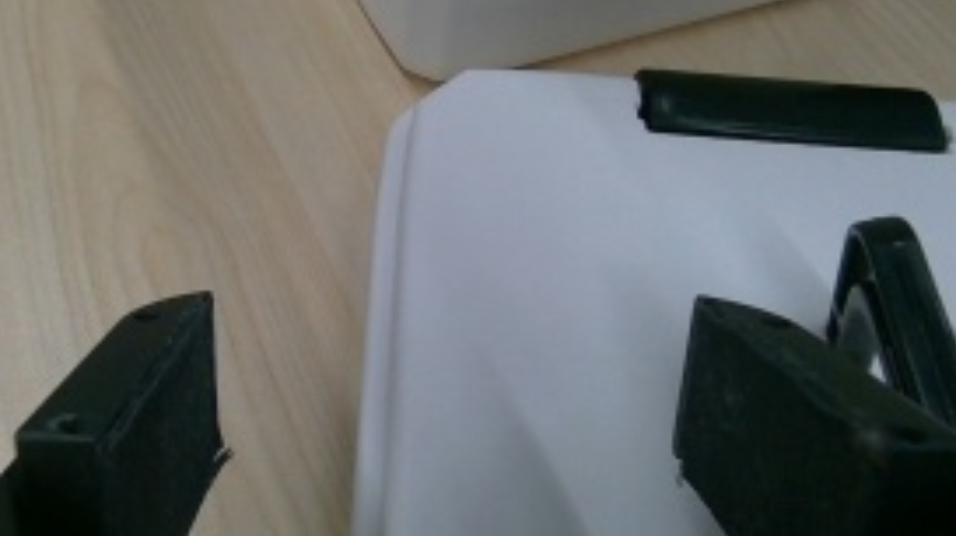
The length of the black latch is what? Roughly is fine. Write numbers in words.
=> sixty-seven millimetres
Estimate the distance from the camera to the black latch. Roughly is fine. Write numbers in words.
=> one hundred sixty-seven millimetres
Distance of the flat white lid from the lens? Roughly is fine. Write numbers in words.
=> one hundred thirty-two millimetres
